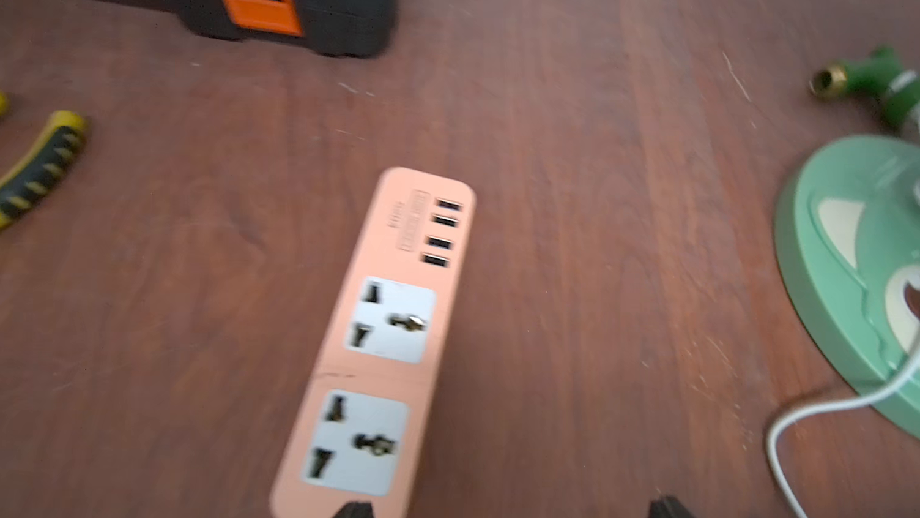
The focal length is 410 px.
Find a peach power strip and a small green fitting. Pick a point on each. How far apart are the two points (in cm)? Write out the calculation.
Peach power strip: pixel (380, 346), depth ≈ 17.9 cm
Small green fitting: pixel (875, 86), depth ≈ 34.1 cm
Offset across the image ≈ 40.0 cm
Depth offset = 34.1 − 17.9 = 16.2 cm
Straight-line distance = √(offset across the image² + depth offset²) = √(40.0² + 16.2²) = 43.2 cm
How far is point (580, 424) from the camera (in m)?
0.208
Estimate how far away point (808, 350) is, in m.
0.248
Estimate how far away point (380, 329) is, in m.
0.181
